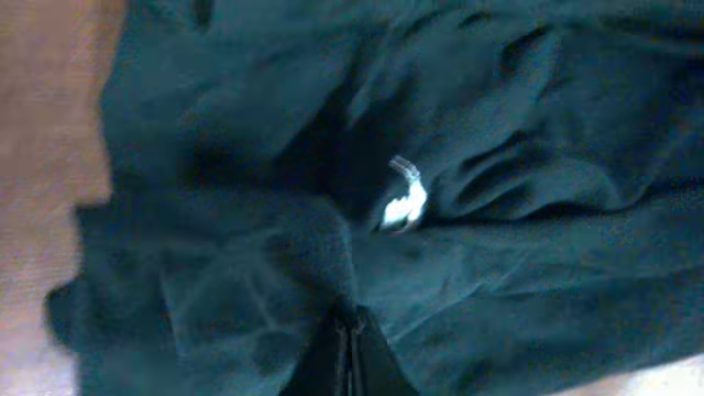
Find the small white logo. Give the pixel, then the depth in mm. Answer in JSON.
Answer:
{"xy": [402, 204], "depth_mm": 147}

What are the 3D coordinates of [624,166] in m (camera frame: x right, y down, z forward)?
(0.135, -0.016, 0.176)

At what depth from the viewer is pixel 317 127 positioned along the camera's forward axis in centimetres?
15.3

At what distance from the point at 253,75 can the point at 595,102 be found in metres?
0.17

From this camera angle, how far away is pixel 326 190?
14.8cm

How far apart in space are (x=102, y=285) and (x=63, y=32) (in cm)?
10.0

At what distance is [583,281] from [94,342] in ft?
0.69

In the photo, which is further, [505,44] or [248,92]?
[505,44]

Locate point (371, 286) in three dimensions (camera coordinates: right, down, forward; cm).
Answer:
(0.7, 3.5, 14.2)

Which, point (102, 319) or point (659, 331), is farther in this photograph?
point (659, 331)

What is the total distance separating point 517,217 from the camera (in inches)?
6.44

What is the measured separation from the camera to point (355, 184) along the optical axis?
0.15 metres

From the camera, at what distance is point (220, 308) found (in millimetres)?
135

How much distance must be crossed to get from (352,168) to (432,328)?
0.08 meters

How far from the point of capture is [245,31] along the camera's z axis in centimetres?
14.1

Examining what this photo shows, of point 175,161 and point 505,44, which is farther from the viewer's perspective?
point 505,44

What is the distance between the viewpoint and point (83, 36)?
0.459 feet

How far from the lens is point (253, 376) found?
13.7 centimetres
